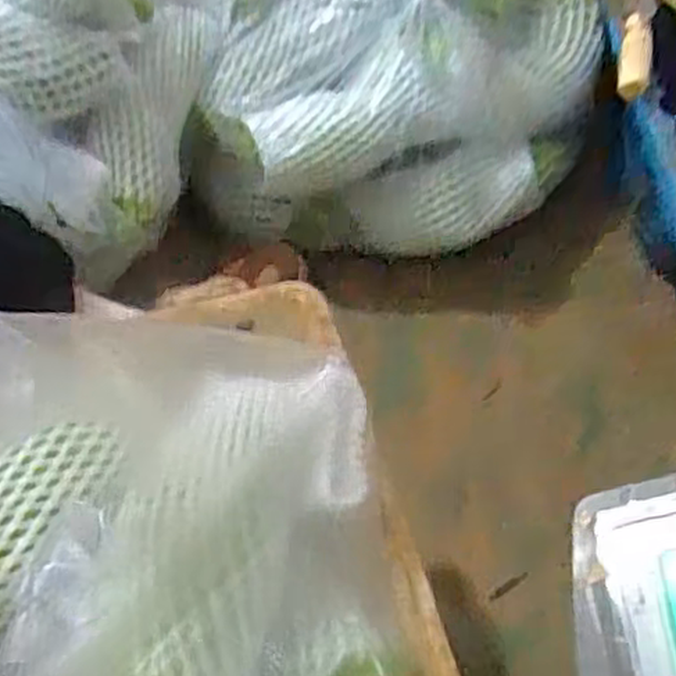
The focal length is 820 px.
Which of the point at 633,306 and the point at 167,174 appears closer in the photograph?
the point at 167,174

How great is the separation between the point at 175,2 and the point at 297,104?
130 mm

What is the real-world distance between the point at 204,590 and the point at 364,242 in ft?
1.438

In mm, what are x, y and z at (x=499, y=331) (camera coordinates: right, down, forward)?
(149, -3, 778)

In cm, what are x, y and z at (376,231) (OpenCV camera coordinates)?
(3.3, -9.1, 74.9)

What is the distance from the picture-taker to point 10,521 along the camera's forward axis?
1.250 ft

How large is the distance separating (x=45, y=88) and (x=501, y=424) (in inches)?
18.31

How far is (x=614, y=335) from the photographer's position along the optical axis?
30.13 inches

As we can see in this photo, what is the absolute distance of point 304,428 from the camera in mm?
395

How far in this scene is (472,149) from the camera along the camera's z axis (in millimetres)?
733

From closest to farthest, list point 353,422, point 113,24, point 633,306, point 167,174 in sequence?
point 353,422 < point 113,24 < point 167,174 < point 633,306

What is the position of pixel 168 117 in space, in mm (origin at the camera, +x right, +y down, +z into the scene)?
(-142, -179, 699)

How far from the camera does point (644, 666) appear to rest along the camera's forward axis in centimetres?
34.7

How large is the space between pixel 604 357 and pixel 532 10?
11.94 inches

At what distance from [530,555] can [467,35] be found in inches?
17.03

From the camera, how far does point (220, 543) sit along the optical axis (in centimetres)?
37.6

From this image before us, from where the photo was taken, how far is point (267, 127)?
2.306 ft

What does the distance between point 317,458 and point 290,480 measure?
0.056ft

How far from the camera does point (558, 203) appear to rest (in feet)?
2.572

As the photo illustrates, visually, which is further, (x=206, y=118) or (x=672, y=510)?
(x=206, y=118)

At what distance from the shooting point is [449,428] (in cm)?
74.1

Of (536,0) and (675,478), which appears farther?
(536,0)

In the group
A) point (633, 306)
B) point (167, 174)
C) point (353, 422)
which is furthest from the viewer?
point (633, 306)
